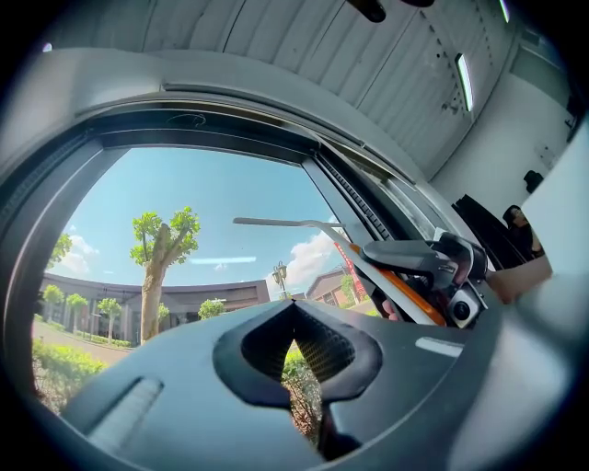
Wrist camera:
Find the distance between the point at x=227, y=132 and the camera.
Approximately 30.4 centimetres.

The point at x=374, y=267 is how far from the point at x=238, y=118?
Approximately 46.3 centimetres.

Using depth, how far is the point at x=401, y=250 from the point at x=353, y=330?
Approximately 9.7 centimetres.

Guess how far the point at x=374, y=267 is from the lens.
Approximately 12.3 centimetres.

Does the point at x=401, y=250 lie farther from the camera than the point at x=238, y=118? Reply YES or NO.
NO.

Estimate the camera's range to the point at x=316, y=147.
Approximately 44.2 centimetres.

